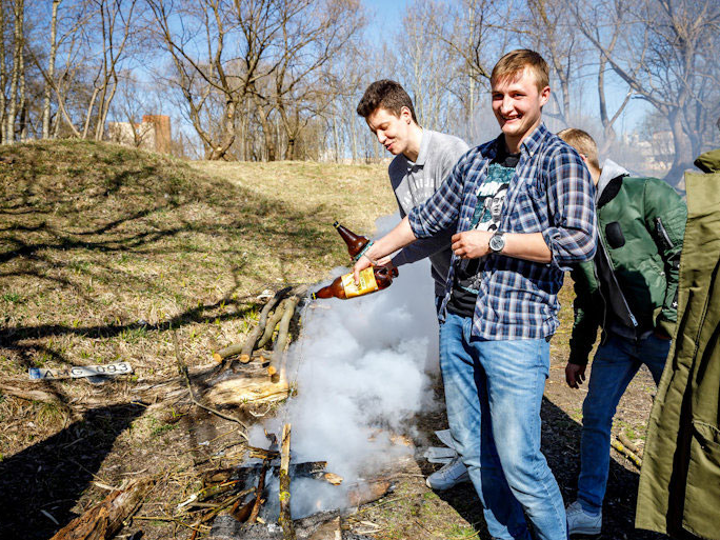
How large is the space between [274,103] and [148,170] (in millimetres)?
11603

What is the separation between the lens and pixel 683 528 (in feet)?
4.76

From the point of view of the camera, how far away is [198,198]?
928 centimetres

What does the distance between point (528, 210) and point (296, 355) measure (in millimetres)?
3364

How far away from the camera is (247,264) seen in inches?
282

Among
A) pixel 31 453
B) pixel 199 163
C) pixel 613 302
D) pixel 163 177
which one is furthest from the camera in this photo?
pixel 199 163

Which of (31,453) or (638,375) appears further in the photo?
(638,375)

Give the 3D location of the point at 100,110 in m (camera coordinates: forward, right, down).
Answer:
(16.16, -8.06, -5.00)

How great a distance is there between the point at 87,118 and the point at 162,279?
40.3 feet

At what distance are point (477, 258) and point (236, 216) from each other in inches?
298

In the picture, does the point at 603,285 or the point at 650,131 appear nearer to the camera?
the point at 603,285

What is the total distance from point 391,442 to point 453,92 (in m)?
22.4

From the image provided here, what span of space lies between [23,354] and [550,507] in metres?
4.67

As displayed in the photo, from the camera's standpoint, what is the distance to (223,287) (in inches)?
251

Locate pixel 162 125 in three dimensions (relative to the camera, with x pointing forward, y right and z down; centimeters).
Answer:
(2215, -849, -625)

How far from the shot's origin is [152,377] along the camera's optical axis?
483 centimetres

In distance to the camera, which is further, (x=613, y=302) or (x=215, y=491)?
(x=215, y=491)

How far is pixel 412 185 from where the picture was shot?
3.09 meters

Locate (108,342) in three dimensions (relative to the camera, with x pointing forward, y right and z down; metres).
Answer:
(5.06, -2.48, 0.73)

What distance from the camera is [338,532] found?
105 inches

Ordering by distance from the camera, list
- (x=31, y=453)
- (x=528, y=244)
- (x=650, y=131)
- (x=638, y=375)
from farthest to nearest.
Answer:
1. (x=650, y=131)
2. (x=638, y=375)
3. (x=31, y=453)
4. (x=528, y=244)

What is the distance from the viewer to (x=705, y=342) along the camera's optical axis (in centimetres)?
137

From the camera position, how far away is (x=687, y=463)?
1448 millimetres
